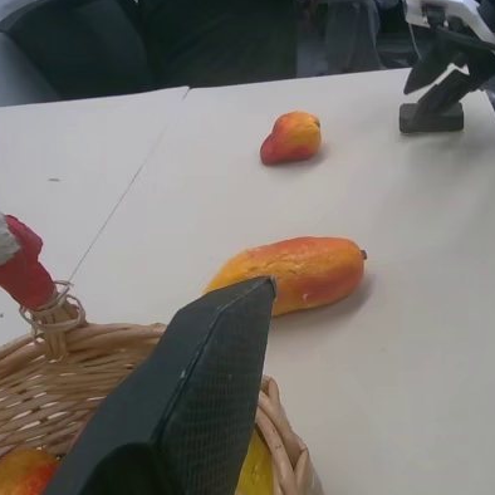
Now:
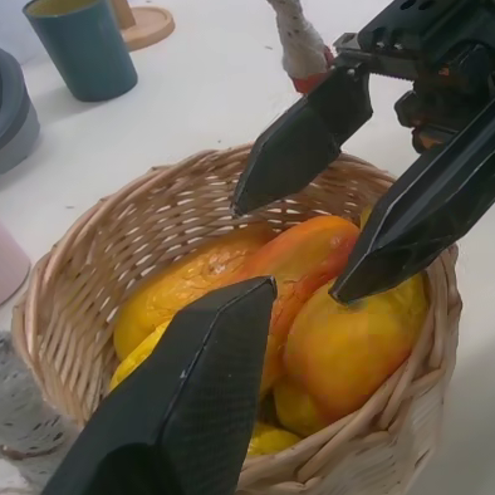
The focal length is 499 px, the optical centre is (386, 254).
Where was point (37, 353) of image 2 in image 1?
out of view
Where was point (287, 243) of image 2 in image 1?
hidden
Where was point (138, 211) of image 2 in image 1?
out of view
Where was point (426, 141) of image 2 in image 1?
hidden
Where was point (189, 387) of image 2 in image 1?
on the gripper
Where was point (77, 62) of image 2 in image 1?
out of view
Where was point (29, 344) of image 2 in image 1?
out of view
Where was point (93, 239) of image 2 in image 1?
out of view
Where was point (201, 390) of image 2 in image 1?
on the gripper
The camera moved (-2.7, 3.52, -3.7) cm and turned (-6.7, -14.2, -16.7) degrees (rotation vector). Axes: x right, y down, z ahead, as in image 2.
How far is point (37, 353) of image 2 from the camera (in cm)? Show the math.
In image 1: out of view, so can't triangulate
Estimated depth ≈ 20.3 cm
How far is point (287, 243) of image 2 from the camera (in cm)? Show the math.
In image 1: hidden, so can't triangulate
Estimated depth ≈ 24.8 cm
